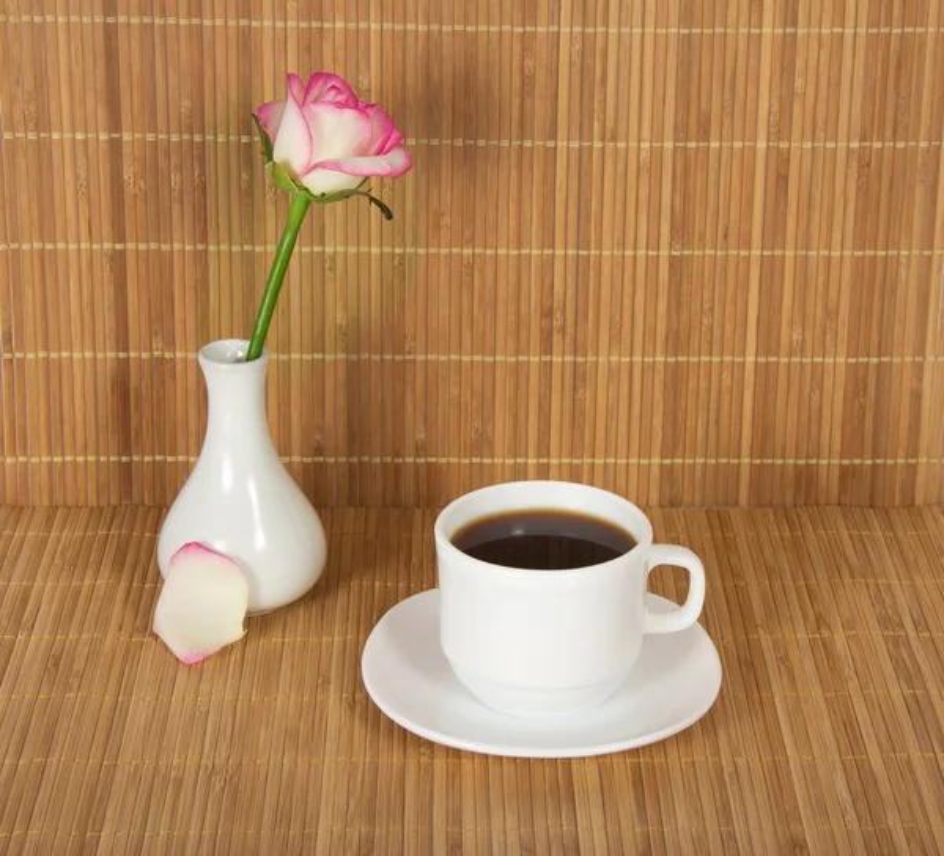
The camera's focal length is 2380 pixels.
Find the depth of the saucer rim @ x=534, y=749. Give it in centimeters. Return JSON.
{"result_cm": 90.0}
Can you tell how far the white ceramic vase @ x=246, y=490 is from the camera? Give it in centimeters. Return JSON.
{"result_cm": 99.5}
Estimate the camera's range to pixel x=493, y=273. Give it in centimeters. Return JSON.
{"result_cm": 108.0}
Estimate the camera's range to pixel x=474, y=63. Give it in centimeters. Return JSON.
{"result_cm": 104.7}
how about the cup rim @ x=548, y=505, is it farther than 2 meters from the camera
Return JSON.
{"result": false}
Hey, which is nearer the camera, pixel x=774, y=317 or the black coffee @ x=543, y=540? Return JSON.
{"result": "black coffee @ x=543, y=540"}
